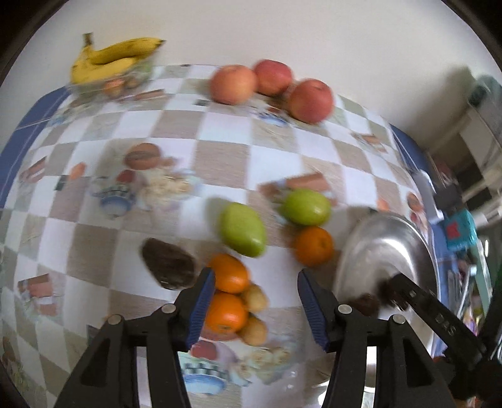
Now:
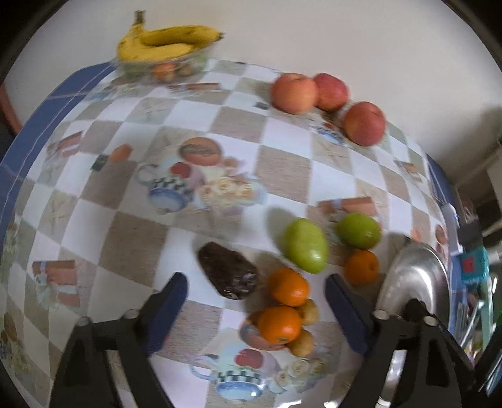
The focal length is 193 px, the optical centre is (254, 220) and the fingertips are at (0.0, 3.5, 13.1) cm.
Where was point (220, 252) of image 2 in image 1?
[157, 247]
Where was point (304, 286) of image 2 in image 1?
[242, 271]
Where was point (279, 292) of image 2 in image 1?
[216, 280]
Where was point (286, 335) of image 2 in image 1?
[228, 323]
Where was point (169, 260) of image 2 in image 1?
[120, 261]
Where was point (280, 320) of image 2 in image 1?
[219, 308]
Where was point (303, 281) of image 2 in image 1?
[241, 266]
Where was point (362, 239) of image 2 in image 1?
[308, 216]
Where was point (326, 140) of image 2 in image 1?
[269, 123]
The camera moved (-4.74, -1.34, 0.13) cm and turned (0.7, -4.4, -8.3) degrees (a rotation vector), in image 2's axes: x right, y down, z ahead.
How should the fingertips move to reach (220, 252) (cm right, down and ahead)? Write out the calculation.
Same point in image 1: (157, 247)
Lens distortion: too large to triangulate
Depth by eye ≈ 15.5 cm
Right of the camera = (x - centre x) * depth / focal length = (220 - 254) * 15.5 / 193 = -2.7 cm
Down from the camera = (y - centre y) * depth / focal length = (252 - 220) * 15.5 / 193 = 2.6 cm
Offset = (right, down, depth) - fingertips = (-2.7, 2.6, 15.5) - (0.0, 3.5, 13.1) = (-2.7, -0.9, 2.4) cm
Would closing now pinch that exact spot? no
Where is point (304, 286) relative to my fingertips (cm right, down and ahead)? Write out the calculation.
Same point in image 1: (242, 271)
Lens distortion: too large to triangulate
Depth by eye ≈ 15.1 cm
Right of the camera ≈ 4.2 cm
Down from the camera ≈ 5.4 cm
Offset = (right, down, depth) - fingertips = (4.2, 5.4, 15.1) - (0.0, 3.5, 13.1) = (4.2, 1.9, 2.0) cm
Would closing now pinch that exact spot? no
